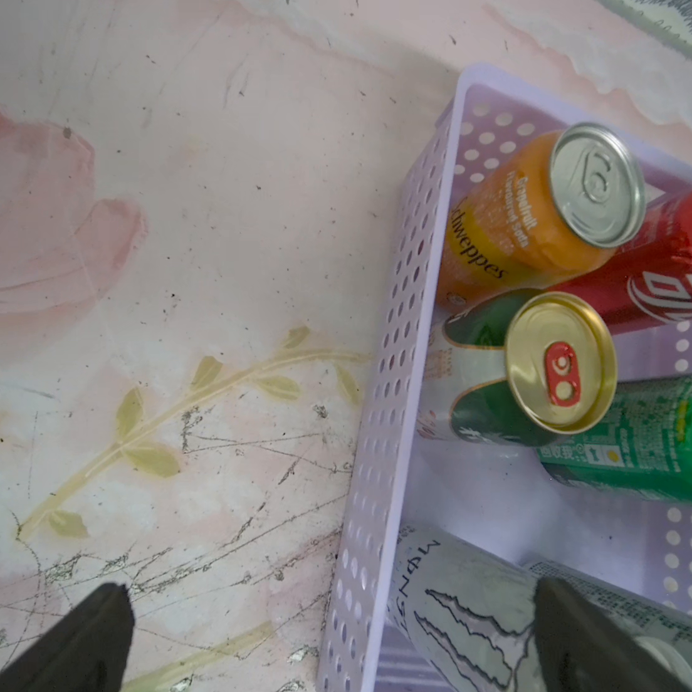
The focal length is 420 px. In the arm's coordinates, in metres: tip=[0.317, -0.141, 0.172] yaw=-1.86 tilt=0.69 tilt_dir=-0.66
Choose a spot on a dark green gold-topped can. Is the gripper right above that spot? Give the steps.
Dark green gold-topped can: at (561, 360)
Spot straight below the gripper: (254, 507)
Offset right in the image ≈ 0.109 m
Offset up in the image ≈ 0.065 m
Image right, in the arm's axes = (cos(yaw), sin(yaw)) = (cos(-1.86), sin(-1.86)) = (-0.285, -0.958)
Image up, in the arm's axes = (-sin(yaw), cos(yaw)) = (0.958, -0.285)
Move = offset right × image right + offset up × image up = 0.109 × (-0.285, -0.958) + 0.065 × (0.958, -0.285) = (0.031, -0.123) m
Goal = tip + move = (0.317, -0.141) + (0.031, -0.123) = (0.348, -0.264) m
Distance to move = √(0.031² + (-0.123)²) = 0.127 m
Lined up (within 0.02 m)? 0.127 ≥ 0.02, so no
